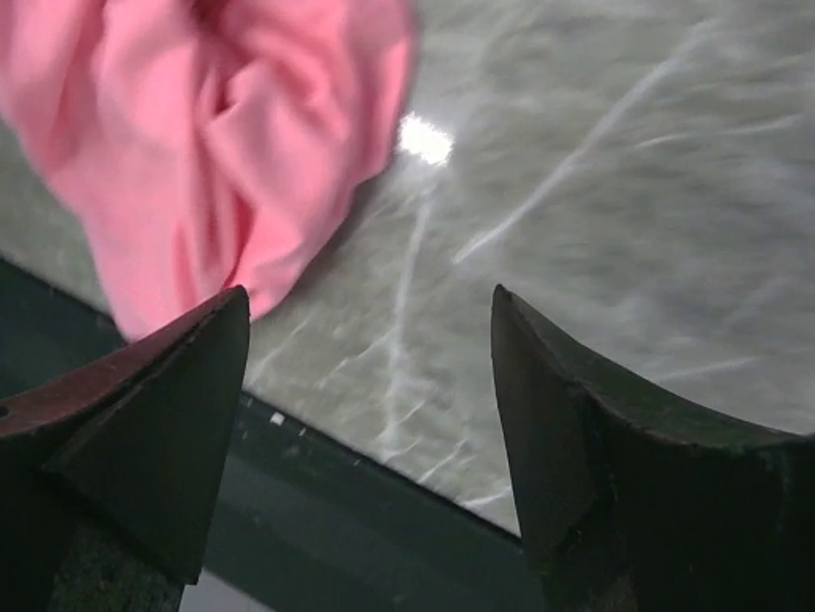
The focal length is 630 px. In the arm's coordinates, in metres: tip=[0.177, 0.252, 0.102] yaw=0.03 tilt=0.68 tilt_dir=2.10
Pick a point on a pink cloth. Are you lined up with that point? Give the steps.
Pink cloth: at (208, 126)
Where the gripper would land if lowered straight down: (466, 210)
Error right in the picture ≈ -0.073 m
Error up in the picture ≈ 0.034 m
Picture right, in the arm's axes = (cos(yaw), sin(yaw)) = (cos(0.03), sin(0.03)) = (1.000, 0.030)
Picture up, in the arm's axes = (-sin(yaw), cos(yaw)) = (-0.030, 1.000)
Move = error right · picture right + error up · picture up = -0.073 · (1.000, 0.030) + 0.034 · (-0.030, 1.000) = (-0.074, 0.032) m
New position = tip + move = (0.177, 0.252) + (-0.074, 0.032) = (0.103, 0.284) m
Distance to move = √((-0.074)² + 0.032²) = 0.081 m
Lined up (within 0.02 m)? 0.081 ≥ 0.02, so no
